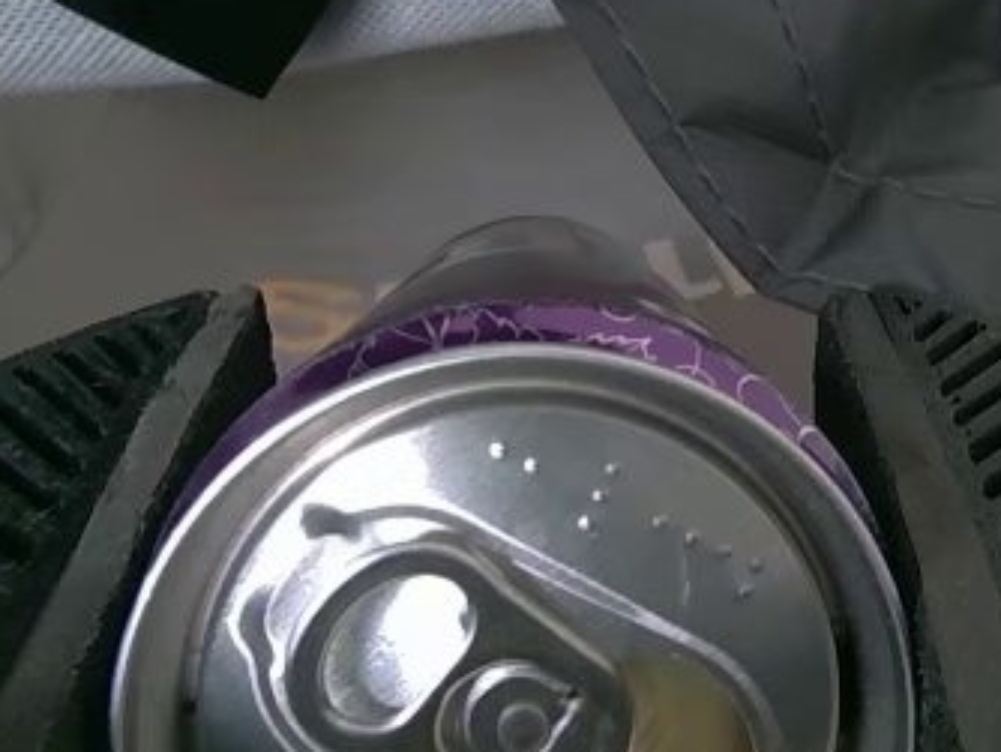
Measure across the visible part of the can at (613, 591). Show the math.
True size ≈ 5.2 cm
Edge pixels: (142, 591), (891, 591)
Size in the image = 891 − 142 = 749 px
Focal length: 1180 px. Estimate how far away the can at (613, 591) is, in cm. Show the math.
Distance = focal length × true size ÷ size in the image = 1180 × 5.2 ÷ 749 = 8.2 cm
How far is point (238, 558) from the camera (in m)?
0.082
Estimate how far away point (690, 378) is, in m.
0.084
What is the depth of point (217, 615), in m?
0.081
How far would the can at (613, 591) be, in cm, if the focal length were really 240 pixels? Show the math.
Distance = focal length × true size ÷ size in the image = 240 × 5.2 ÷ 749 = 1.7 cm
